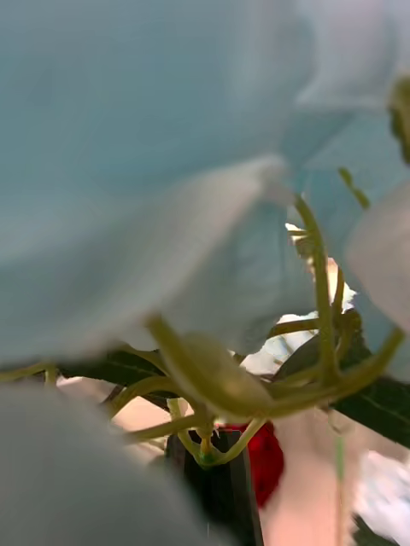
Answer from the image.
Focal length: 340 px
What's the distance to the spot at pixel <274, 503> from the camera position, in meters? Roughly 0.300 m.
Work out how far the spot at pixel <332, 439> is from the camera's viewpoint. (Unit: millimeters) Roughly 315 mm.
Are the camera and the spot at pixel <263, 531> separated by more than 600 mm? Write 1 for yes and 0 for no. 0
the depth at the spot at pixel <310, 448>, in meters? Roughly 0.319 m.
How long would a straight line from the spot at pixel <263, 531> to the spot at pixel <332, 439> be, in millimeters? Roughly 101 mm.
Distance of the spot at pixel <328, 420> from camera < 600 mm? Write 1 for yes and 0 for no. 1
